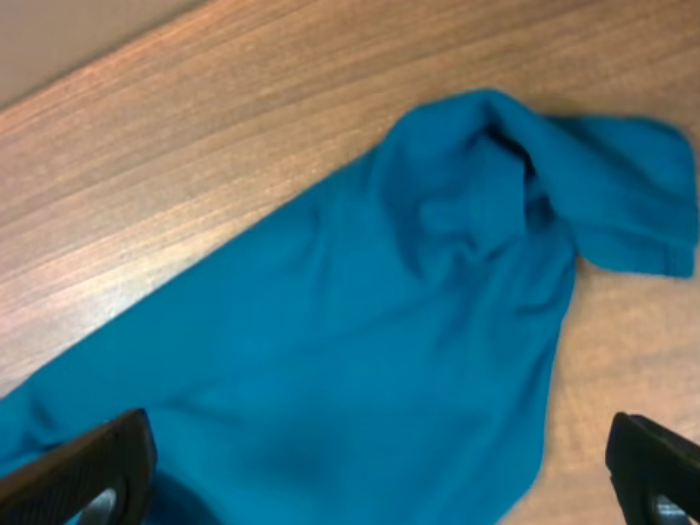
Looking through the camera, pixel (422, 401) is about 28.4 cm away.
From the viewpoint of this photo, pixel (212, 251) is 35.0 cm away.
Measured point to point, pixel (422, 401) and pixel (244, 146) are 21.5 cm apart.
